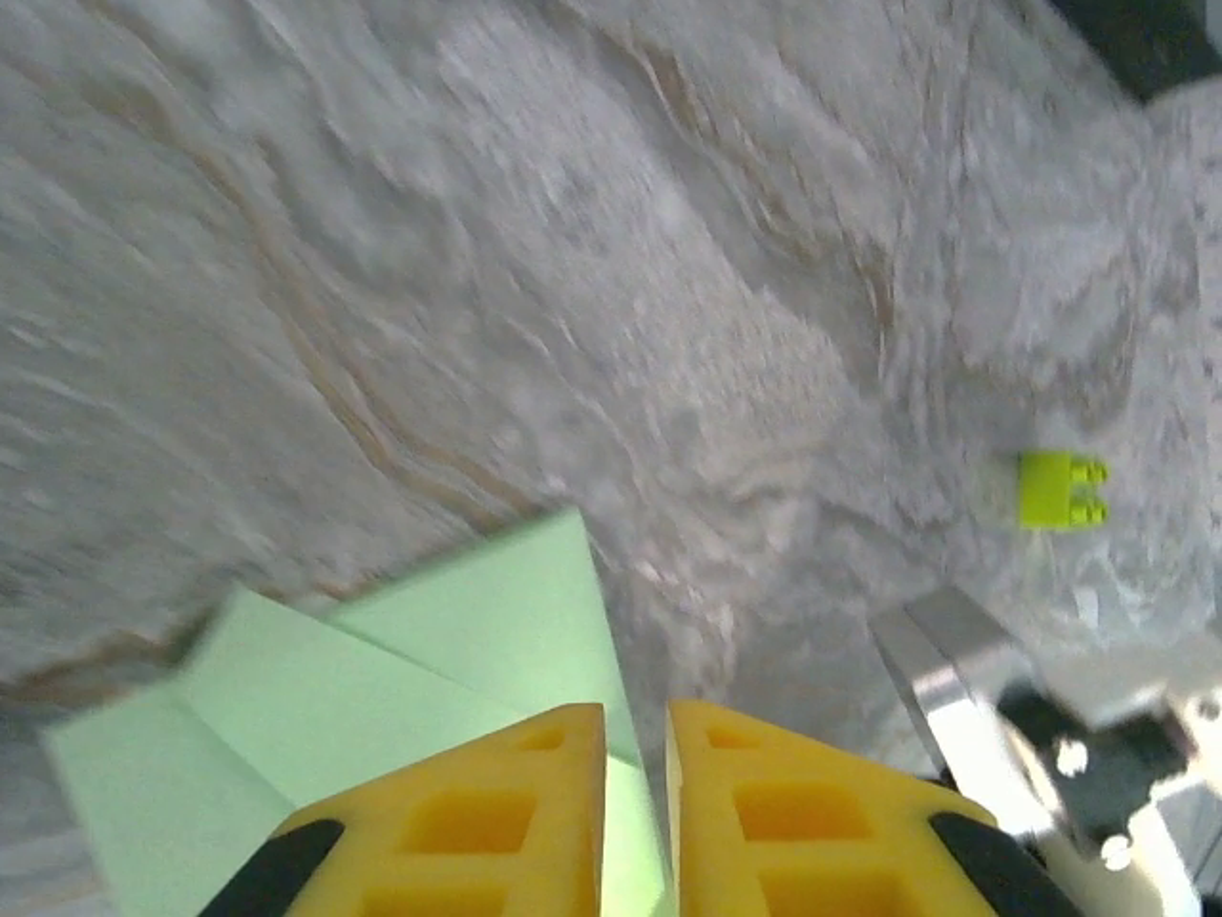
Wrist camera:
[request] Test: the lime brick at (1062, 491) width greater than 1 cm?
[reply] yes
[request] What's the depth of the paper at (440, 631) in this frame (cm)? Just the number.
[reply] 14.5
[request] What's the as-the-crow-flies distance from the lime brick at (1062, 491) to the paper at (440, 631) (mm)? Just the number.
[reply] 262
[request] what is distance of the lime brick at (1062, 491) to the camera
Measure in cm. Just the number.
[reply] 29.8
